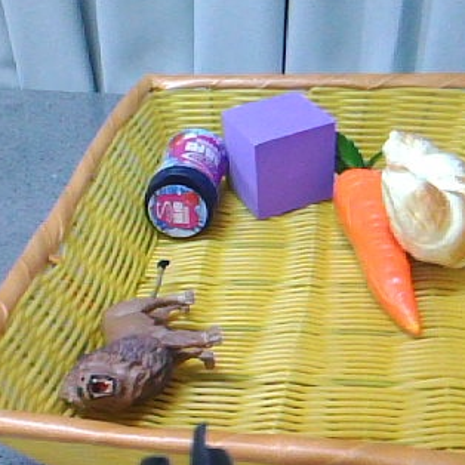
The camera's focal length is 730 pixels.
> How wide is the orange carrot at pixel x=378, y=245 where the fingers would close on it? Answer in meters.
It's about 0.027 meters across.
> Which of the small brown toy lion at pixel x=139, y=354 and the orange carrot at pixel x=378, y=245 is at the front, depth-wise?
The small brown toy lion is closer to the camera.
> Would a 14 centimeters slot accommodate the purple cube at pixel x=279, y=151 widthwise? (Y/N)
Y.
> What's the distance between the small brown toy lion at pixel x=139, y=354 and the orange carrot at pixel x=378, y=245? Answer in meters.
approx 0.176 meters
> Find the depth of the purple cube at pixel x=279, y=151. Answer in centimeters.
The camera is 48.0 centimeters from the purple cube at pixel x=279, y=151.
